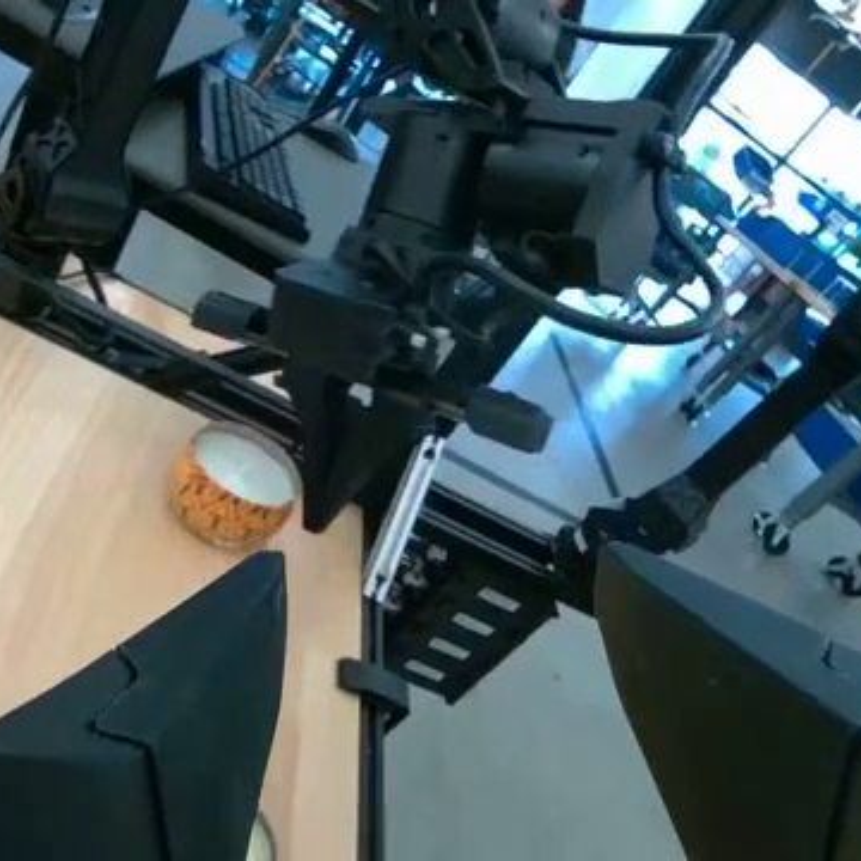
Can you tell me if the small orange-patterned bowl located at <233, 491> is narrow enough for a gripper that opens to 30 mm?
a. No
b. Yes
a
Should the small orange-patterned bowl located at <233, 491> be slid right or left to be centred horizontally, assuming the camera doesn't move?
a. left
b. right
b
